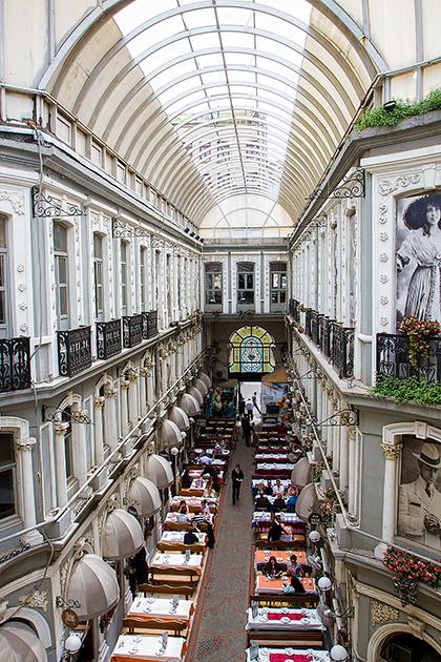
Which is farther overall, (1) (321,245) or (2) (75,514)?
(1) (321,245)

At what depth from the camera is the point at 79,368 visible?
34.5 feet

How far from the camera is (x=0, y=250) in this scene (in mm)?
8914

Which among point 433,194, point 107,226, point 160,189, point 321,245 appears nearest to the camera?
point 433,194

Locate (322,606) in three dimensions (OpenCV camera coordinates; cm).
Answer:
(241, 650, 1225)

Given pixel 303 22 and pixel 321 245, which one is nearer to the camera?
pixel 303 22

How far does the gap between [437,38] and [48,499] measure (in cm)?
1054

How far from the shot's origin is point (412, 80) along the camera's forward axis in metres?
8.77

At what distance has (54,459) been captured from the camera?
32.9 feet

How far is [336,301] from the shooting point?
42.9ft

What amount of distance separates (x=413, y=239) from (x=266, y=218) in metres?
26.4

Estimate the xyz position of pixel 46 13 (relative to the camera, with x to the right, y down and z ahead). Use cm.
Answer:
(-326, -597, 977)

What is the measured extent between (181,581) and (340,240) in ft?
33.2

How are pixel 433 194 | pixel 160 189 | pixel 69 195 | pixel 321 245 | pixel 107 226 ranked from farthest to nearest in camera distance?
pixel 160 189, pixel 321 245, pixel 107 226, pixel 69 195, pixel 433 194

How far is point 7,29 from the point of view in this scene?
9.10m

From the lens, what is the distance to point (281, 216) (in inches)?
1347

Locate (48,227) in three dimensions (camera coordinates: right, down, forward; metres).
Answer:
(-3.17, -1.91, 9.59)

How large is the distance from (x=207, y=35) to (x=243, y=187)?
18.3 m

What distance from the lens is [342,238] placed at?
1137cm

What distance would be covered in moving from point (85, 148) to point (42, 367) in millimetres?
5763

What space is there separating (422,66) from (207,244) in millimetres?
25683

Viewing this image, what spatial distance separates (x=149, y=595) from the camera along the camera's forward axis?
565 inches

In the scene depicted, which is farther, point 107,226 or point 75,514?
point 107,226
